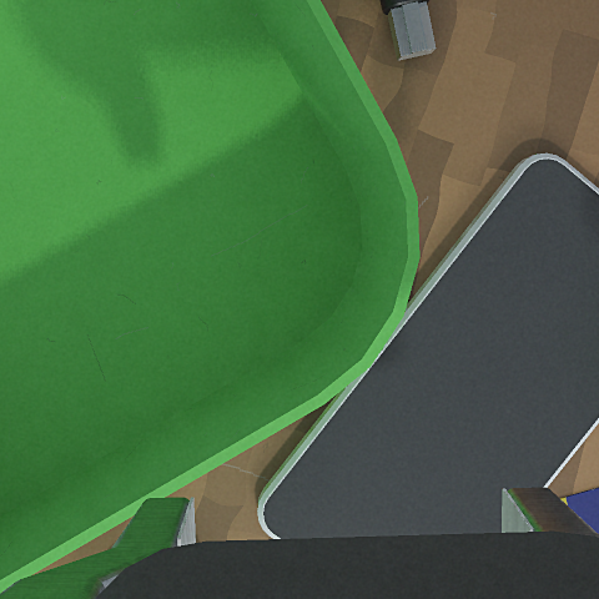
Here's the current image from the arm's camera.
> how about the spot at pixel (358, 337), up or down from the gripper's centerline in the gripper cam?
Up.
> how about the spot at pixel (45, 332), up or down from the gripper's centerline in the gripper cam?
Up.
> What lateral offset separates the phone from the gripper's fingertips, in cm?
Right by 5.4 cm.
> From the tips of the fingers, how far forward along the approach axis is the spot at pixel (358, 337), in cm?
4.1 cm.
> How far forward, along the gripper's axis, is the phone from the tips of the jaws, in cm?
9.9 cm.
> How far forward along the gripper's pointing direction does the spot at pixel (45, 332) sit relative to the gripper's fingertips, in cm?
9.9 cm.
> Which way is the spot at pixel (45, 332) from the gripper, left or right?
Left.
